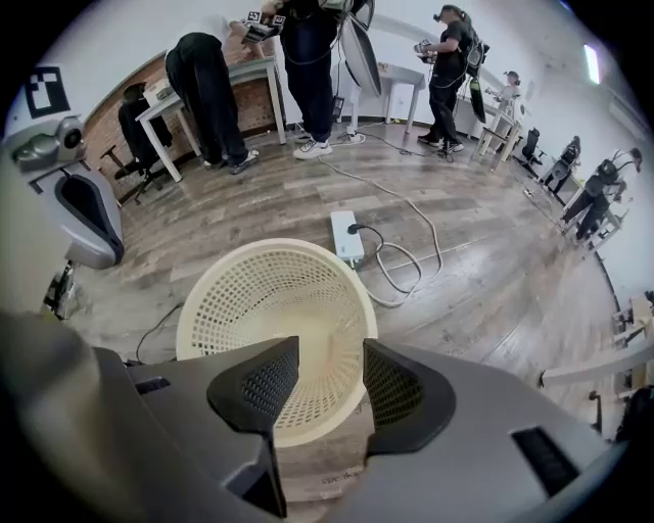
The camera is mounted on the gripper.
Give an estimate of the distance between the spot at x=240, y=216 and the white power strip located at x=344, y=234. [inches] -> 20.4 in.
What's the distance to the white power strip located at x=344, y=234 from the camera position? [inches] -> 21.4 in.
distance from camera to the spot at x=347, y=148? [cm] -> 107.0 cm.
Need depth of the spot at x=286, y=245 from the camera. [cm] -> 23.7 cm.
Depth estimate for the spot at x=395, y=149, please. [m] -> 1.098 m.
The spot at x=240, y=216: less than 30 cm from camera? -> No.
